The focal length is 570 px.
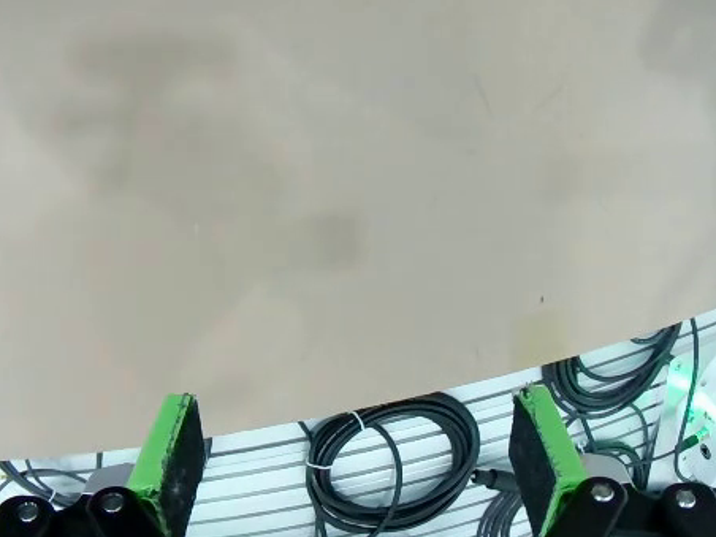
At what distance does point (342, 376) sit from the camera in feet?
1.185

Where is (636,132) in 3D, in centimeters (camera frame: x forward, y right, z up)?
(34.2, 18.5, 8.9)

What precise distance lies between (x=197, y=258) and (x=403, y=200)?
0.404ft

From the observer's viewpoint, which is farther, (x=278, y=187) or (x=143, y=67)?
(x=278, y=187)

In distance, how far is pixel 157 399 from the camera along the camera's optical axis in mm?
344

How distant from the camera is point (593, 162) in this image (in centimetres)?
34.3

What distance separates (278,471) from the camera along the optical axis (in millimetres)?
554

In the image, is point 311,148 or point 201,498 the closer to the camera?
point 311,148

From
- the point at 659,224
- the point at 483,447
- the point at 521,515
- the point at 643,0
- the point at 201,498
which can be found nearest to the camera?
the point at 643,0

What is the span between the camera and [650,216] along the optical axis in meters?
0.365

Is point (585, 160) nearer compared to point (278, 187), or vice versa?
point (278, 187)

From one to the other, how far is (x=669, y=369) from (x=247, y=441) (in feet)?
1.599

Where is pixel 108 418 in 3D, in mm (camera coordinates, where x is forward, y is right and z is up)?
(343, -163, -100)

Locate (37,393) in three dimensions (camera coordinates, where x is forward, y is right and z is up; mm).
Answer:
(328, -209, -84)

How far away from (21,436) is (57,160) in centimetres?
19.6

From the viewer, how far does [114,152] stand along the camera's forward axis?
0.289m

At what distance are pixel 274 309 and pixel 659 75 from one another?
0.295m

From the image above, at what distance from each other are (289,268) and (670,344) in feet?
1.583

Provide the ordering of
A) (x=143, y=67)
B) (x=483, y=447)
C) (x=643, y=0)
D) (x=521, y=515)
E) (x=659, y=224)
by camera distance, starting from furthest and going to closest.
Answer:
(x=521, y=515)
(x=483, y=447)
(x=659, y=224)
(x=643, y=0)
(x=143, y=67)

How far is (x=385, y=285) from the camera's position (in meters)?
0.345

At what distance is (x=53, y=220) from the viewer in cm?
29.5

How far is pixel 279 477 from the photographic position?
557 millimetres

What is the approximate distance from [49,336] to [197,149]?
0.492 feet
